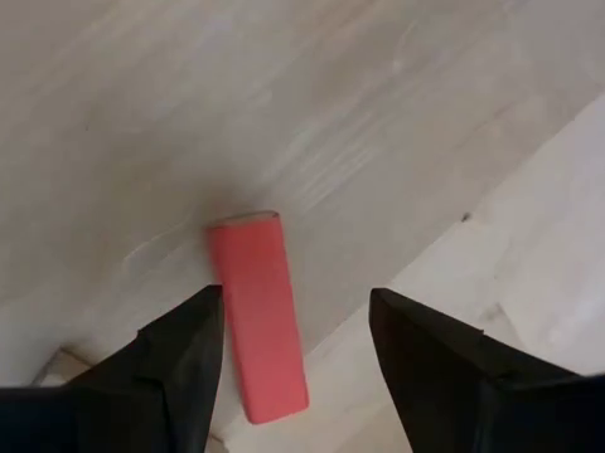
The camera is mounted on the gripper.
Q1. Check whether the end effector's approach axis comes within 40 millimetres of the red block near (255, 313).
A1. yes

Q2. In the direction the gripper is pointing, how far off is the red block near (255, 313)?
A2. roughly 0.024 metres

